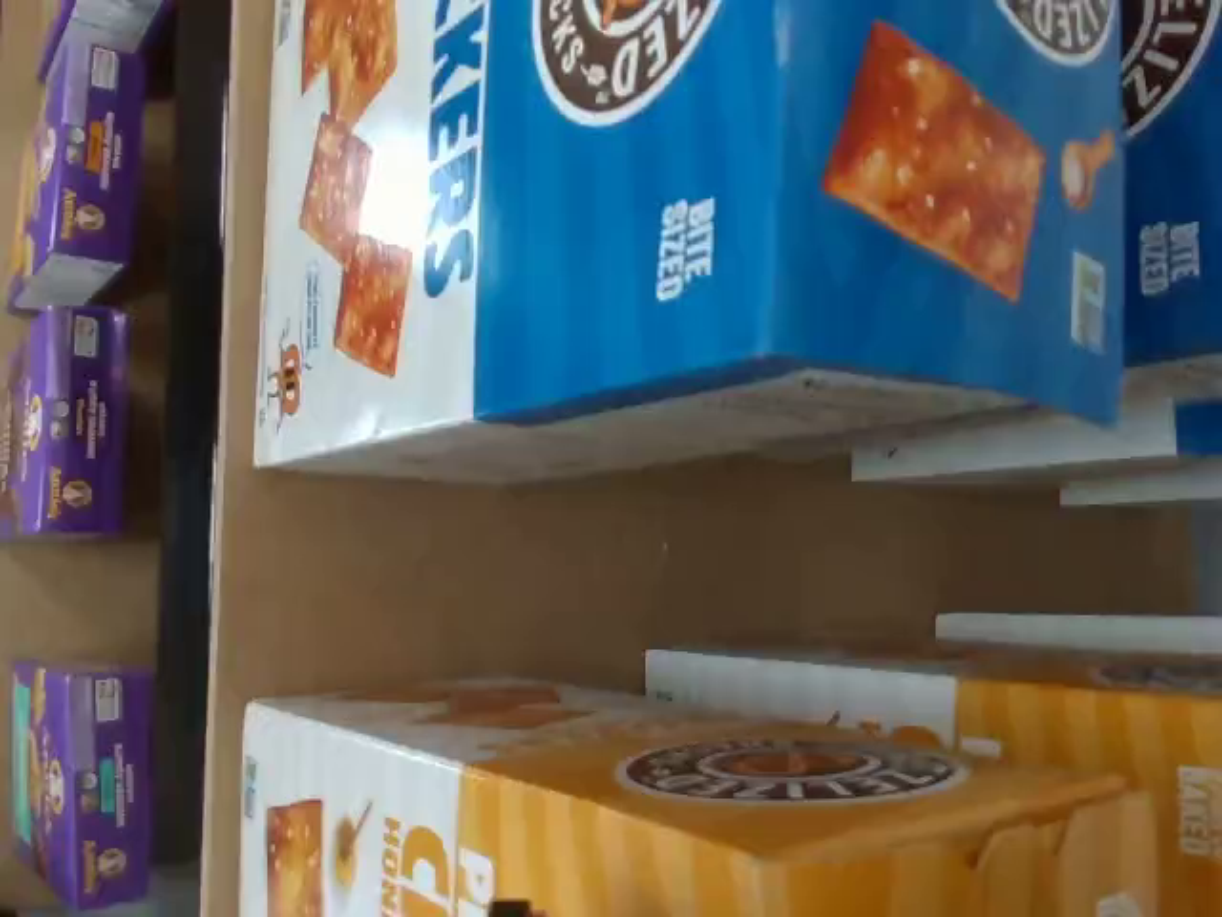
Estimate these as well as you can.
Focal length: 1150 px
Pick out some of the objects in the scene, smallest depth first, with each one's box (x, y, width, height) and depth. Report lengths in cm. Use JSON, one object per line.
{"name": "blue cracker box", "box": [256, 0, 869, 480], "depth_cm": 19.1}
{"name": "yellow cracker box", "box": [241, 680, 916, 237], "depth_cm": 19.9}
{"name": "blue cracker box", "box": [1123, 0, 99, 394], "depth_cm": 22.7}
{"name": "yellow cracker box", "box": [647, 644, 575, 273], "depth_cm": 22.9}
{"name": "purple snack box", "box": [11, 661, 142, 248], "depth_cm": 70.2}
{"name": "purple snack box", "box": [0, 306, 130, 235], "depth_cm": 71.3}
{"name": "purple snack box", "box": [8, 42, 137, 269], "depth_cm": 72.4}

